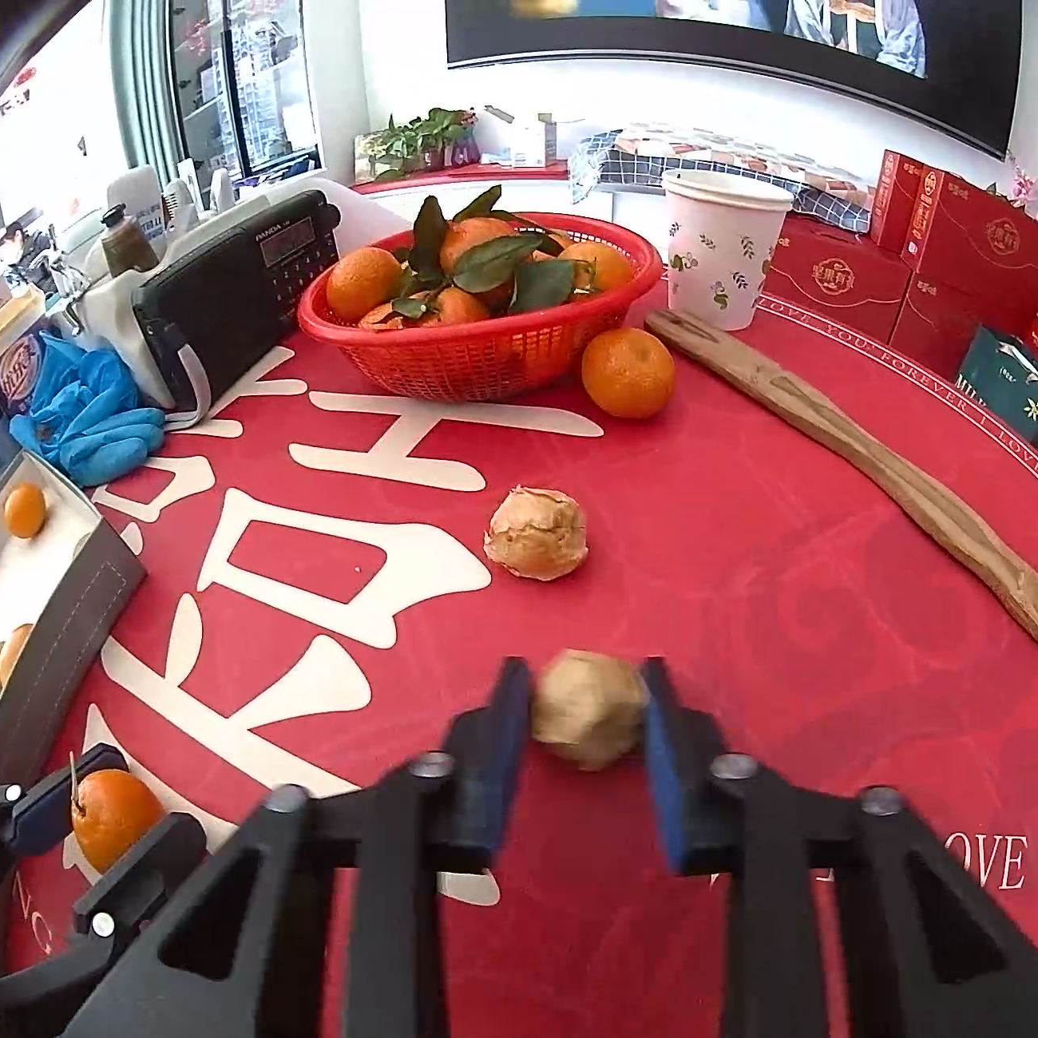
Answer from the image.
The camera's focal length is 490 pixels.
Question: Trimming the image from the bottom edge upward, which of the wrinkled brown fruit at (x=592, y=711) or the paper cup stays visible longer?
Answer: the paper cup

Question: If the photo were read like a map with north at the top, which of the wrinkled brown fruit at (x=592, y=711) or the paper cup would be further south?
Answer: the wrinkled brown fruit

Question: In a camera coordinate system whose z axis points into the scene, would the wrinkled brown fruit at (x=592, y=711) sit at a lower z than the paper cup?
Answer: yes

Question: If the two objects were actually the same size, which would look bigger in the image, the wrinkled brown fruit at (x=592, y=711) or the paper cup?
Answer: the wrinkled brown fruit

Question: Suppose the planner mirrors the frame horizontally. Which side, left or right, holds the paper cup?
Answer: left

